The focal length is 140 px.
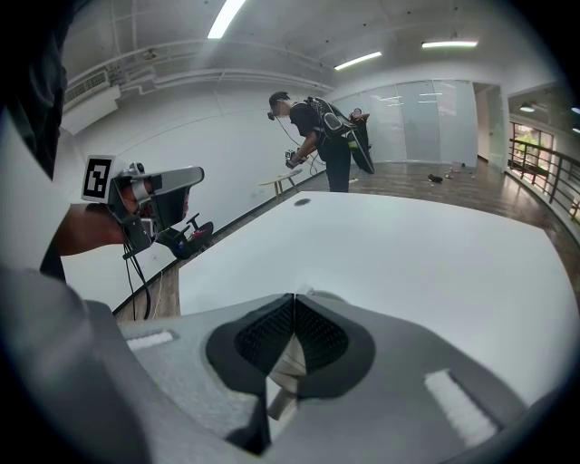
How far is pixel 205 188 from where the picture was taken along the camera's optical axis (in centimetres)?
202.4

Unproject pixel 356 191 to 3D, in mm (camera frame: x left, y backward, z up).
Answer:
(-1090, -2260, 704)

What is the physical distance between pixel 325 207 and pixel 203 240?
1.55 m

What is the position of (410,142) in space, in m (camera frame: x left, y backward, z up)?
(-3.097, -2.631, 2.370)

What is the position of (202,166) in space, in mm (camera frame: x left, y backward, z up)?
(1510, -1896, 1074)

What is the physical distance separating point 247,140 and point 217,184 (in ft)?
3.44

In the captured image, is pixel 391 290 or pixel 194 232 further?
pixel 194 232

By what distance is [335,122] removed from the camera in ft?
2.62

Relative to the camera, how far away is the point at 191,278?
1.023 feet

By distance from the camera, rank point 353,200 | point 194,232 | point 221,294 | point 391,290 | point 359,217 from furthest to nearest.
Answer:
point 194,232
point 353,200
point 359,217
point 221,294
point 391,290

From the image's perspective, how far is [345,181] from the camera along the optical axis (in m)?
1.10

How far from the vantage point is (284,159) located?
9.764ft

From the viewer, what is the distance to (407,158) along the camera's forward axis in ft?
9.59

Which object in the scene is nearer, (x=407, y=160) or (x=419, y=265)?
(x=419, y=265)

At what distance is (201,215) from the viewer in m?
2.08

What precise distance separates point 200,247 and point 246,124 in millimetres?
2382

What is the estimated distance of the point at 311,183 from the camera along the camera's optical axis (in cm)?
340.8

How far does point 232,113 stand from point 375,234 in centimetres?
302.7

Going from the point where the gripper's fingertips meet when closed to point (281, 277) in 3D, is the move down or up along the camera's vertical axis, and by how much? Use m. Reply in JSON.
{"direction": "down", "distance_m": 0.033}

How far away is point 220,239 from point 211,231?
0.70 m

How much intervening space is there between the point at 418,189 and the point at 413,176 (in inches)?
30.22

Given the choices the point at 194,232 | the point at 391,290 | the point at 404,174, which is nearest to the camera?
the point at 391,290

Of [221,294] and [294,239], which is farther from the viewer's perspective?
[294,239]

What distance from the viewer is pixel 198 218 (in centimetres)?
205.7

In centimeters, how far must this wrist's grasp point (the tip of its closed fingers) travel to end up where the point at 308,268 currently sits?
15.0

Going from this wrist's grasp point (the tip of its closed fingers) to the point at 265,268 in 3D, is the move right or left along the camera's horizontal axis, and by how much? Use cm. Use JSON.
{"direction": "left", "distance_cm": 5.3}

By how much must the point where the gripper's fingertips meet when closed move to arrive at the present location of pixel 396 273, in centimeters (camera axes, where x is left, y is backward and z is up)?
(-16.8, -7.8, -1.3)
